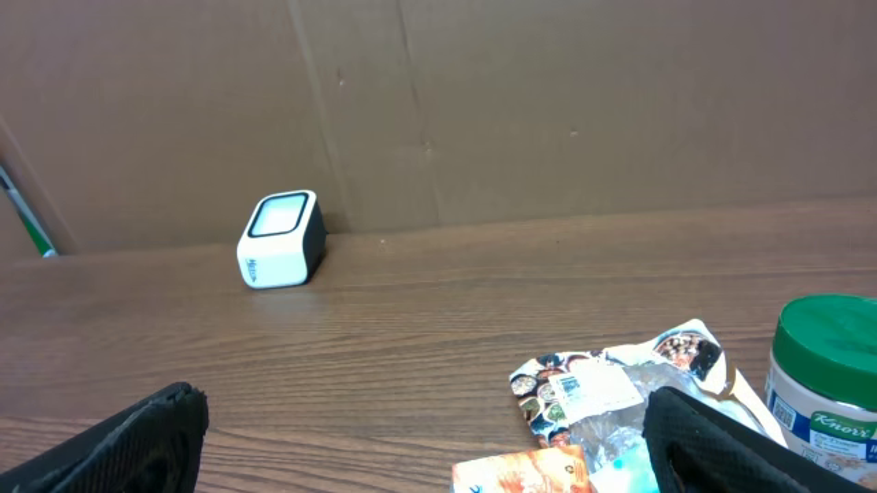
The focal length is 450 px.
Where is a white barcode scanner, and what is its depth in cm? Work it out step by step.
Location: (281, 245)
Endpoints: (239, 243), (324, 235)
Size in pixels = √((324 - 239)² + (243 - 235)²) = 85 px
Physical size ≈ 11.1 cm
Depth = focal length · physical size / size in pixels = 450 · 11.1 / 85 = 58.8 cm
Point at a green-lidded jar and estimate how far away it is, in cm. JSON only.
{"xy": [820, 392], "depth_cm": 22.2}
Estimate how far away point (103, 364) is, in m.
0.478
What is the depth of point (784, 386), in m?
0.240
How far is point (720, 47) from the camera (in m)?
0.494
